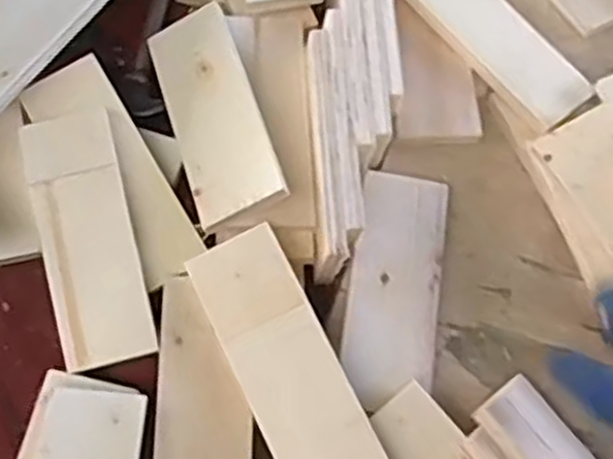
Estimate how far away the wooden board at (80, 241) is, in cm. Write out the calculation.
Endpoints: (60, 116), (113, 364)
Physical size ≈ 19.6 cm
Apparent size = √((113 − 60)² + (364 − 116)²) = 254 px
Focal length ≈ 790 px
Depth = focal length × physical size ÷ apparent size = 790 × 19.6 ÷ 254 = 61.0 cm
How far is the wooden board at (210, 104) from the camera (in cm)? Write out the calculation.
Endpoints: (179, 20), (248, 213)
Physical size ≈ 16.5 cm
Apparent size = √((248 − 179)² + (213 − 20)²) = 205 px
Depth = focal length × physical size ÷ apparent size = 790 × 16.5 ÷ 205 = 63.6 cm
